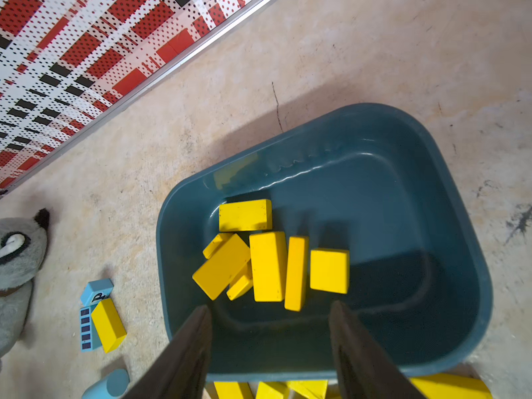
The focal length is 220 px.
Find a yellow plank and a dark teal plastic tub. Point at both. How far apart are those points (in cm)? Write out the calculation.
Yellow plank: pixel (249, 215), depth ~ 24.0 cm
Dark teal plastic tub: pixel (353, 176), depth ~ 21.5 cm
Offset across the image ~ 10.8 cm
Depth offset = 24.0 - 21.5 = 2.5 cm
Straight-line distance = sqrt(offset across the image**2 + depth offset**2) = sqrt(10.8**2 + 2.5**2) = 11.1 cm
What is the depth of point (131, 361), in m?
0.308
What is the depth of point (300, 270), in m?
0.197
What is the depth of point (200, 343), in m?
0.085
